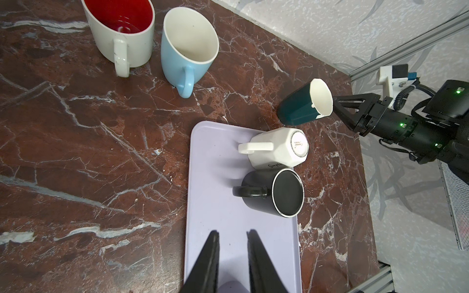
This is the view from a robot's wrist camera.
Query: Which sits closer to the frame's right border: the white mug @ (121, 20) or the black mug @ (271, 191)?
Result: The black mug.
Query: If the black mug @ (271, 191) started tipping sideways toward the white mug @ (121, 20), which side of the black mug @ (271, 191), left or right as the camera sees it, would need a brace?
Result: Left.
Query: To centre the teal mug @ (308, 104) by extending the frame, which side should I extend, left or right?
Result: Right.
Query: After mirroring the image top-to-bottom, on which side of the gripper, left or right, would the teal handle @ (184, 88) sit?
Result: Left.
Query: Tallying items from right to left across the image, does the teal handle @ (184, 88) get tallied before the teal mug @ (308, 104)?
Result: No.
